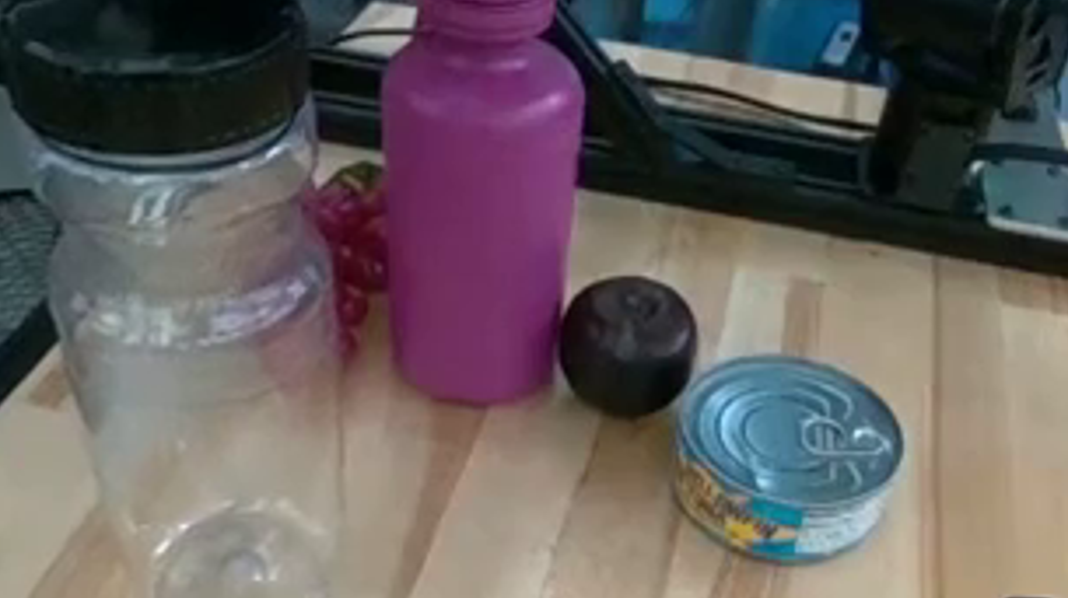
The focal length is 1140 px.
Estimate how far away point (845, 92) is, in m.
0.700
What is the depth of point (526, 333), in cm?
45.6
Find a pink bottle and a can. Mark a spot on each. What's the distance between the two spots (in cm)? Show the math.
Pink bottle: pixel (481, 85), depth ≈ 38.6 cm
Can: pixel (789, 435), depth ≈ 42.4 cm
Offset in the image plane ≈ 16.2 cm
Depth offset = 42.4 - 38.6 = 3.8 cm
Total distance = √(offset in the image plane² + depth offset²) = √(16.2² + 3.8²) = 16.6 cm
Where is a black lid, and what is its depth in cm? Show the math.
Location: (152, 75)
Edge pixels: (6, 47), (306, 68)
Apparent size = √((306 - 6)² + (68 - 47)²) = 301 px
Physical size ≈ 6.3 cm
Distance from the camera = focal length × physical size / apparent size = 1140 × 6.3 / 301 = 23.9 cm
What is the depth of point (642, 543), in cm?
42.6
